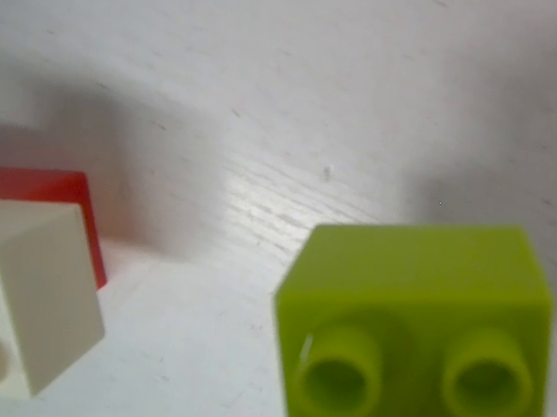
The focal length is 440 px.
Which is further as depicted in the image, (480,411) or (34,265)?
(34,265)

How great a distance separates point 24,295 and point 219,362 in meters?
0.052

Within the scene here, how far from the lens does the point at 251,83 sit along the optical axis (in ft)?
0.338

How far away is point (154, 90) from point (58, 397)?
100mm

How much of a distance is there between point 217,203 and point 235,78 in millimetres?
30

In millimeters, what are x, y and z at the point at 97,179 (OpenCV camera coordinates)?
(-42, -8, 127)

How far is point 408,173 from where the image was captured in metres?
0.098

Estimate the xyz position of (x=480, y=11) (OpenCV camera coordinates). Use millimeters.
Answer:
(41, -38, 80)

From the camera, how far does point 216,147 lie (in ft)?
0.368

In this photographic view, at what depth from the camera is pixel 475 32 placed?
0.081m

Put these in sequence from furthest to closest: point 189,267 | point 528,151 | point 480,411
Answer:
point 189,267, point 528,151, point 480,411

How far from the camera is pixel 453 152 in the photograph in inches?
3.63

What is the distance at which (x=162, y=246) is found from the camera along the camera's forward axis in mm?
129

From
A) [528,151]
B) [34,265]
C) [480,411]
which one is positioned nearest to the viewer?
[480,411]

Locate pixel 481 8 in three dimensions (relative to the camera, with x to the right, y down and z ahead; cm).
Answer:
(4.1, -3.8, 7.9)

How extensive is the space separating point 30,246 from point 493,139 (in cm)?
9.7

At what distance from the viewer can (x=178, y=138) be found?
115mm

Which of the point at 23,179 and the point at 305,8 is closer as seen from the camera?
the point at 305,8

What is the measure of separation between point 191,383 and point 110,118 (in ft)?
0.240

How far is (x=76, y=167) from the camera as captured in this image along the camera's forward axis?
0.420ft

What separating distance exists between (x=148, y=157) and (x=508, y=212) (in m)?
0.088

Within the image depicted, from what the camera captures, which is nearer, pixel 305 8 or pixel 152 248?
pixel 305 8

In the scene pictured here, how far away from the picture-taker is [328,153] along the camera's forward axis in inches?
4.05
